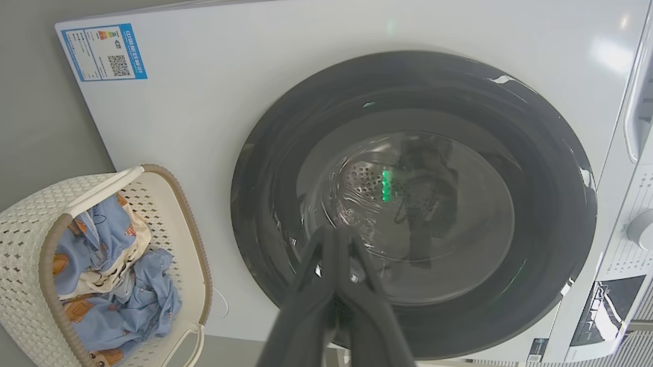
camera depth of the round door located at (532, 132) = 38.5cm
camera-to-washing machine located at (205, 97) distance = 47.6cm
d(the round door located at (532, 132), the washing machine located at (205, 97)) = 39.2cm
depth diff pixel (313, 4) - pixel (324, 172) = -10.7cm
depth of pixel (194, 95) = 47.8cm
